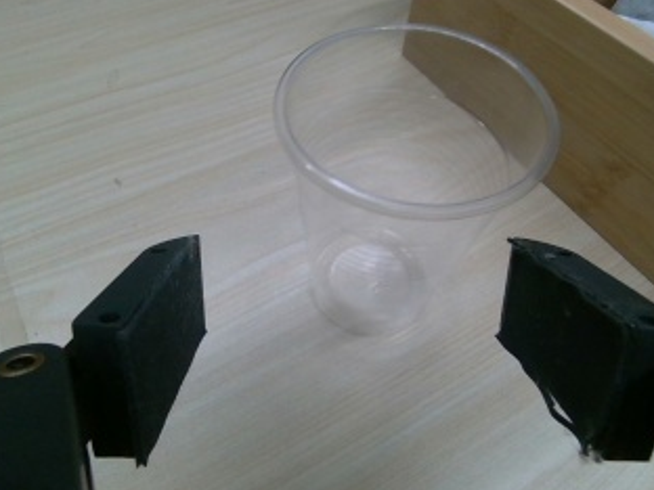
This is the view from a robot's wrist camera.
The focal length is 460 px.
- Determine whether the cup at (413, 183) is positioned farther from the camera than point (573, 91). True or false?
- False
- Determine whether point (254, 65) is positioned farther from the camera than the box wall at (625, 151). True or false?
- True
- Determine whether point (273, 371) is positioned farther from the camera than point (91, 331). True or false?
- True
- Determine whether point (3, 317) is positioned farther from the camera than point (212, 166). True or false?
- False
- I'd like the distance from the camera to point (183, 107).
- 247 millimetres from the camera.
